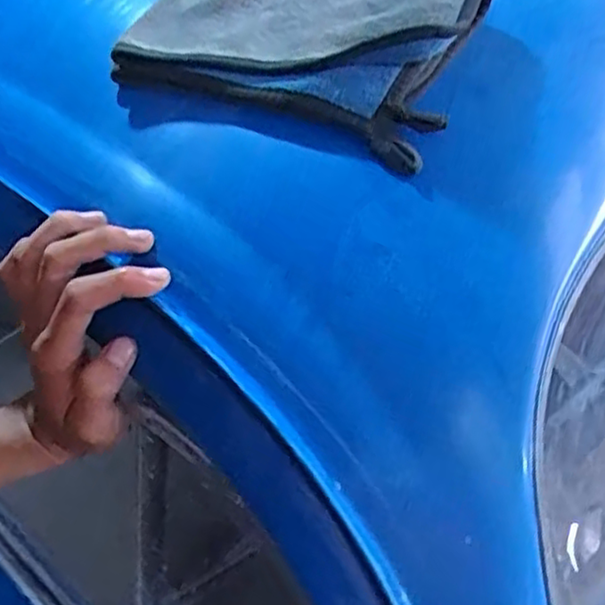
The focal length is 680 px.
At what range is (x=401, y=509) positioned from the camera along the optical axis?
0.293 metres

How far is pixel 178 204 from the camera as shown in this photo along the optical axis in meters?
0.358

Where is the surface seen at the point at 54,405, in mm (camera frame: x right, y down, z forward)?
(-130, 54, 358)

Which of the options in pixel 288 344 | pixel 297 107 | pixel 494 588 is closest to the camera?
pixel 494 588

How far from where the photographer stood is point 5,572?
60.6cm

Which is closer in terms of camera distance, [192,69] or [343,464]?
[343,464]

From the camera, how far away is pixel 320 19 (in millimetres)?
399

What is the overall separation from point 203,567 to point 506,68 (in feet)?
1.145

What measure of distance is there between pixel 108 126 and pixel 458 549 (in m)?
0.300

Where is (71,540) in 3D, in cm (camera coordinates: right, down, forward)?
(-19.1, 19.6, 56.4)

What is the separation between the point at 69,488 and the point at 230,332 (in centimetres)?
32.9

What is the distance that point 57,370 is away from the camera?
1.142 ft

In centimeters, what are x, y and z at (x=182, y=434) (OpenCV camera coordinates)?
(-6.3, 6.8, 35.4)

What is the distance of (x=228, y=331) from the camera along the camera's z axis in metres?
0.324

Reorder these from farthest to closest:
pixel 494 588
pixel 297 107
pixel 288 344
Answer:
pixel 297 107 > pixel 288 344 > pixel 494 588

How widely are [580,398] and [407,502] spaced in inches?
4.37

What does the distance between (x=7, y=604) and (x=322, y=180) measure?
0.490 metres

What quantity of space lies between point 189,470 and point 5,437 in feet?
0.374

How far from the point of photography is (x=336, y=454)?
0.299 metres

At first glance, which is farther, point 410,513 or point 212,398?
point 212,398

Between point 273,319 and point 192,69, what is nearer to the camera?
point 273,319

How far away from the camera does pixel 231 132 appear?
0.373 metres

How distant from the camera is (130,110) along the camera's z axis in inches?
15.77
